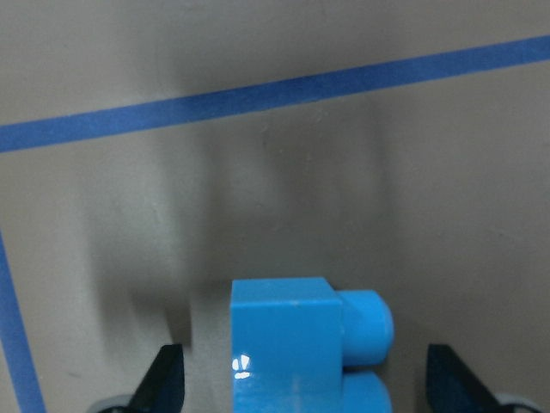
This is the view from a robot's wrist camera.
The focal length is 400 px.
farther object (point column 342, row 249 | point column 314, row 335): Point column 342, row 249
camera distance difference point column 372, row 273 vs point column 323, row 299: 4 centimeters
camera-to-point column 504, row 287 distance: 17 centimeters
